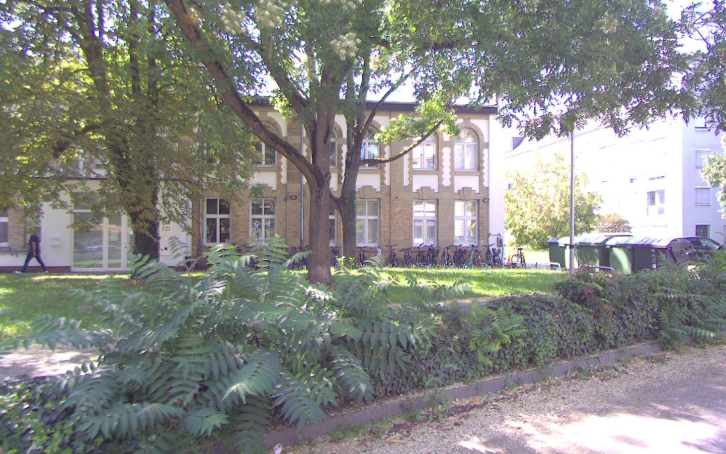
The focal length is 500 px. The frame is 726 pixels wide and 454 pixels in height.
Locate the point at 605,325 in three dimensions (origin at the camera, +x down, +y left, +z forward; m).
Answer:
(1.13, -2.90, 5.95)

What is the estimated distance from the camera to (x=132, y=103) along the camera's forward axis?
1089 cm

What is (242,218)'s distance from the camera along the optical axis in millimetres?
23179

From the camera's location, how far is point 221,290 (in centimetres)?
334

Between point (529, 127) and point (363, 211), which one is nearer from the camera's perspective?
point (529, 127)

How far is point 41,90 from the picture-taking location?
932 cm

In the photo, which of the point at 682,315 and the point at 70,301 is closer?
the point at 682,315

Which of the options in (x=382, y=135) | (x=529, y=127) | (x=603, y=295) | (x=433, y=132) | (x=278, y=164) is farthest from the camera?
(x=433, y=132)

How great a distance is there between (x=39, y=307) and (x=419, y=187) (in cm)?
1867

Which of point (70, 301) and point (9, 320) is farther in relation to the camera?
point (70, 301)

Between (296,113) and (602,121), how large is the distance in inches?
199

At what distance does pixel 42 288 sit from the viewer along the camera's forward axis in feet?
36.1

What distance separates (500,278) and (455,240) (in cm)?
1164

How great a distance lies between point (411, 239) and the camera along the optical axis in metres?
24.6

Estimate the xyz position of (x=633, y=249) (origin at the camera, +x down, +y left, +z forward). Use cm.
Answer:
(66, -826, 1527)

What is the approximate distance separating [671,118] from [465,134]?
15.9 m

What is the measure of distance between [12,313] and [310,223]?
5.57m

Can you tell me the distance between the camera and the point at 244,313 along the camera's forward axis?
774cm

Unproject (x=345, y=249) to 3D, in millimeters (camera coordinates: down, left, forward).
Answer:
(785, 626, 17983)

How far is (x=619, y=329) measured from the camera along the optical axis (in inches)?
245

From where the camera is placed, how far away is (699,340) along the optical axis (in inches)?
265

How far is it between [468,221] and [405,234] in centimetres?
355

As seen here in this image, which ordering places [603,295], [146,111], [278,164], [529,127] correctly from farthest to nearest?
[278,164]
[146,111]
[529,127]
[603,295]
